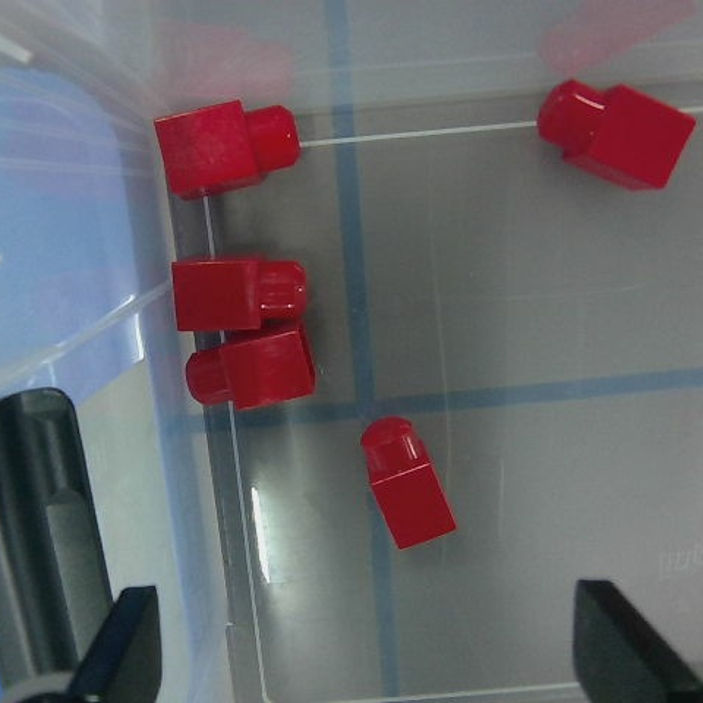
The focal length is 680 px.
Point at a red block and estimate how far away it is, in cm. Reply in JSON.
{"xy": [404, 484], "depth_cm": 31.8}
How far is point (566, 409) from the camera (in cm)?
35.1
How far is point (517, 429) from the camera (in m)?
0.354
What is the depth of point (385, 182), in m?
0.324
